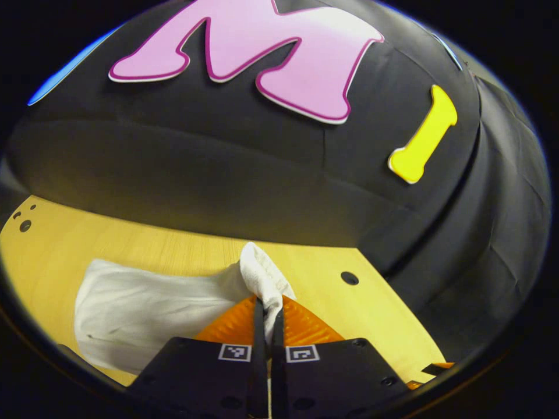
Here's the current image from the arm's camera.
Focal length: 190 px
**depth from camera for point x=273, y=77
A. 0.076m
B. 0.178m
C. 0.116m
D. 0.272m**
B.

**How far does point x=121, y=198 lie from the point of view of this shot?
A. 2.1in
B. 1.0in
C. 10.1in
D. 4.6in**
C.

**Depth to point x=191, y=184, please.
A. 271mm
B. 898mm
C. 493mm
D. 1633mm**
A.

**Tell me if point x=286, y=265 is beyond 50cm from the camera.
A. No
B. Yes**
A.

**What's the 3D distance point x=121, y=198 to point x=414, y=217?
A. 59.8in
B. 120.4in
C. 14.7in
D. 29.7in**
D.

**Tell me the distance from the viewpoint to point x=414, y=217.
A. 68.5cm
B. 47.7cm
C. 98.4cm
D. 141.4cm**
B.

